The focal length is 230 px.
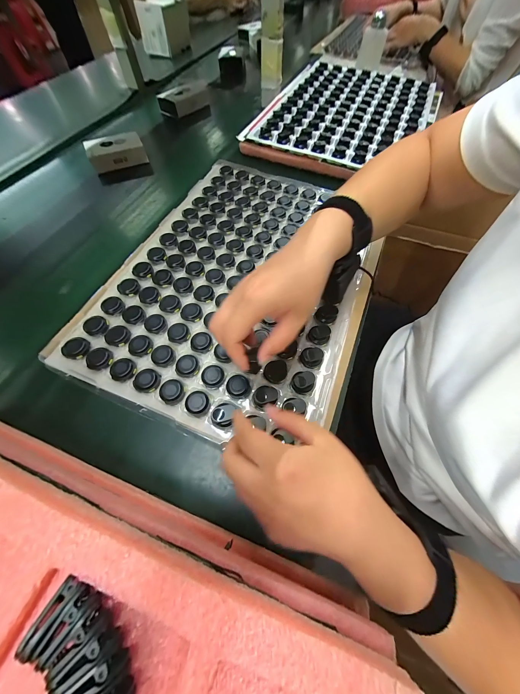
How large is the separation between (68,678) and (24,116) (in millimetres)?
1497

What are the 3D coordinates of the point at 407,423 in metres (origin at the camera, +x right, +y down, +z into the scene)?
(0.200, 0.104, 0.314)

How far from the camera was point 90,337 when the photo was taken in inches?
12.37

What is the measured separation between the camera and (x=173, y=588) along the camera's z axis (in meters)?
0.117

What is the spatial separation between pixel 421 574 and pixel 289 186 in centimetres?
58.3

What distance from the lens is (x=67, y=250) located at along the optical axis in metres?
0.414

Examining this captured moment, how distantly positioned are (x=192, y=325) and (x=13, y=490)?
0.233 meters

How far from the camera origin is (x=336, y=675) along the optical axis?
4.24 inches

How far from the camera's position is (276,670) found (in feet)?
0.355

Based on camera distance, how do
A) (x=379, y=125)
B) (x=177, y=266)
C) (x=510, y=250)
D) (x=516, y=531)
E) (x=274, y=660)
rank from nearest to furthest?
(x=274, y=660) → (x=516, y=531) → (x=510, y=250) → (x=177, y=266) → (x=379, y=125)

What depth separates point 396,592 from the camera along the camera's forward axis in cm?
16.1

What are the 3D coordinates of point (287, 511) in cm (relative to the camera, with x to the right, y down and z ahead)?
(1.9, 11.5, 16.1)

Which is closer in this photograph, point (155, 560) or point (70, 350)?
point (155, 560)

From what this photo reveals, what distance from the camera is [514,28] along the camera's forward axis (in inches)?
24.63

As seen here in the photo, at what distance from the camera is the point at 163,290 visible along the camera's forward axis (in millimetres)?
354

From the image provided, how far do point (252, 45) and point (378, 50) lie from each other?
0.551m

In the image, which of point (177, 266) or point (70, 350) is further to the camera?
point (177, 266)

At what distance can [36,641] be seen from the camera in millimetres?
102

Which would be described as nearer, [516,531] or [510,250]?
[516,531]

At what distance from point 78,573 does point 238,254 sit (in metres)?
0.397

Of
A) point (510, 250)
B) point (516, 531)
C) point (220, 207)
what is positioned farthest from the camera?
point (220, 207)

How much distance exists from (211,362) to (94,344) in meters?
0.159

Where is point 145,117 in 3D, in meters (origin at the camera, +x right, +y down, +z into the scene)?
(-0.349, -0.698, 0.706)
